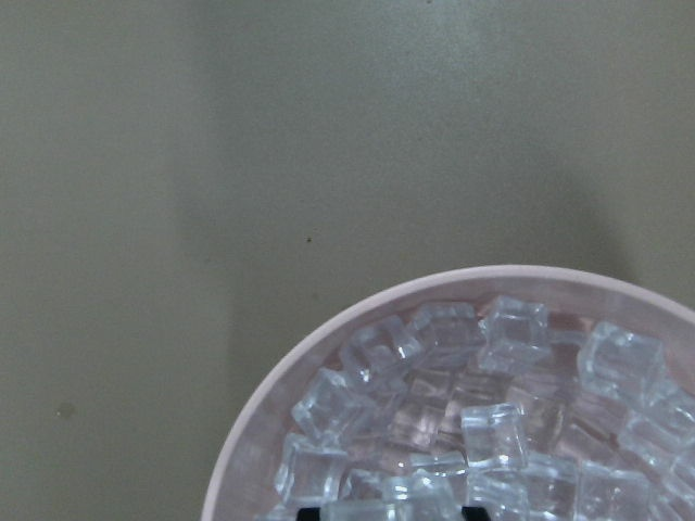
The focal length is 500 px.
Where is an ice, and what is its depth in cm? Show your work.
Pixel: (493, 431)
Edge pixels: (490, 405), (497, 467)
Span in the image = sqrt((497 - 490)^2 + (467 - 405)^2) = 62 px
True span: about 2.4 cm
Distance = focal length * true span / span in the image = 500 * 2.4 / 62 = 19.4 cm
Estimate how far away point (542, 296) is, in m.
0.183
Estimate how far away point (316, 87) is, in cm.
25.3
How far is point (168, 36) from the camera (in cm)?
26.2
